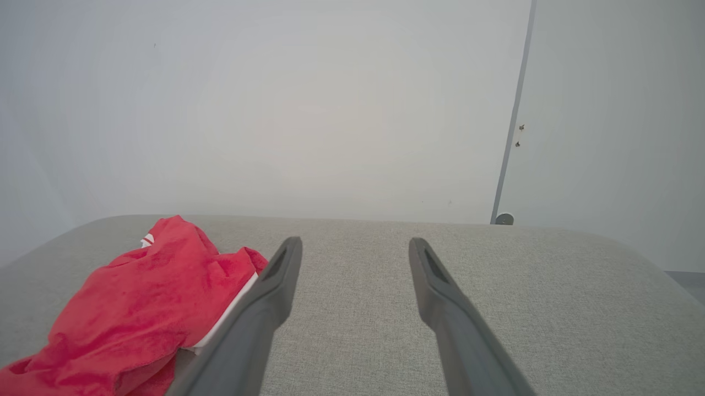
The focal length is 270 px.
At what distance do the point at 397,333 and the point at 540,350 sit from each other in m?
0.13

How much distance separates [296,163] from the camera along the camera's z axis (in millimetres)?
664

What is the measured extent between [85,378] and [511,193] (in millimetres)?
777

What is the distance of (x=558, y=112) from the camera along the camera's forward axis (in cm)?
59.0

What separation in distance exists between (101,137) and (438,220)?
896mm

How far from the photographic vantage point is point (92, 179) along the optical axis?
0.76 metres

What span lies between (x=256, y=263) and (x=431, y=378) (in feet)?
0.74

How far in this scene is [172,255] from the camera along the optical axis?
0.28 meters

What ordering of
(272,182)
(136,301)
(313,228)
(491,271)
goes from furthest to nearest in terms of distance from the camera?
1. (272,182)
2. (313,228)
3. (491,271)
4. (136,301)

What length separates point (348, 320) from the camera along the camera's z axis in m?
0.28

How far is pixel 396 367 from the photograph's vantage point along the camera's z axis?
0.24 meters

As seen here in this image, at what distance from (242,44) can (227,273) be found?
1.645 feet

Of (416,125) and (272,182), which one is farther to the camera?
(272,182)

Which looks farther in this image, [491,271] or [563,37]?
[563,37]

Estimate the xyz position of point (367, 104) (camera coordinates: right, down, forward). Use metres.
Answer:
(0.033, -0.200, 0.589)

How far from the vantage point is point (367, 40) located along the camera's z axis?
21.24 inches

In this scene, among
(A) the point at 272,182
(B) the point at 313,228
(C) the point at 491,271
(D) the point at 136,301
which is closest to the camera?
(D) the point at 136,301

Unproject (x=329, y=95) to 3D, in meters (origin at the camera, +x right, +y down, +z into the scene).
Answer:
(-0.048, -0.221, 0.591)

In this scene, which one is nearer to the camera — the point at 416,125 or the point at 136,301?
the point at 136,301

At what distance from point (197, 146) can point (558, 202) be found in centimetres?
90.3

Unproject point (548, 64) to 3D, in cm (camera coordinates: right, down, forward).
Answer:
(40.4, -27.5, 55.3)

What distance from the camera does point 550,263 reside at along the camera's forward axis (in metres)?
0.36

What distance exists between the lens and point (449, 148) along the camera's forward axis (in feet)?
1.98
